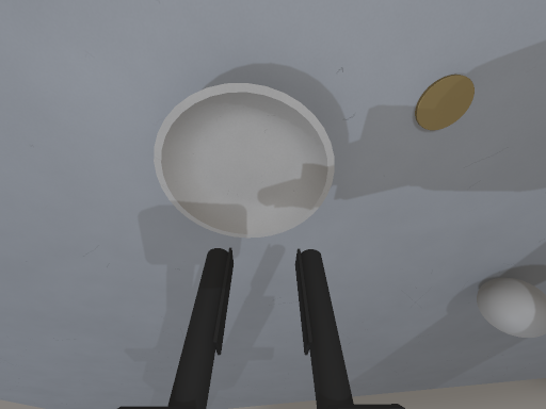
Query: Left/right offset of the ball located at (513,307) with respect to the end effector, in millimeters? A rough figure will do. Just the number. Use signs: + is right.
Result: 177
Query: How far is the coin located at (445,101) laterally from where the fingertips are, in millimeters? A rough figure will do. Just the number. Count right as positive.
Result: 78
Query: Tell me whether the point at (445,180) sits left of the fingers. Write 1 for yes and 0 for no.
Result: 0
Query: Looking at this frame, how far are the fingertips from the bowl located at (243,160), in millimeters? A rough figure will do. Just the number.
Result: 46
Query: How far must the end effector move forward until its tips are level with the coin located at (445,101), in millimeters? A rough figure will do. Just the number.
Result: 37
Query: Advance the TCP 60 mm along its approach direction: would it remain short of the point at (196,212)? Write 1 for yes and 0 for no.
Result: 0
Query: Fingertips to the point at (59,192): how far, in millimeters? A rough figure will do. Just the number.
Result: 118
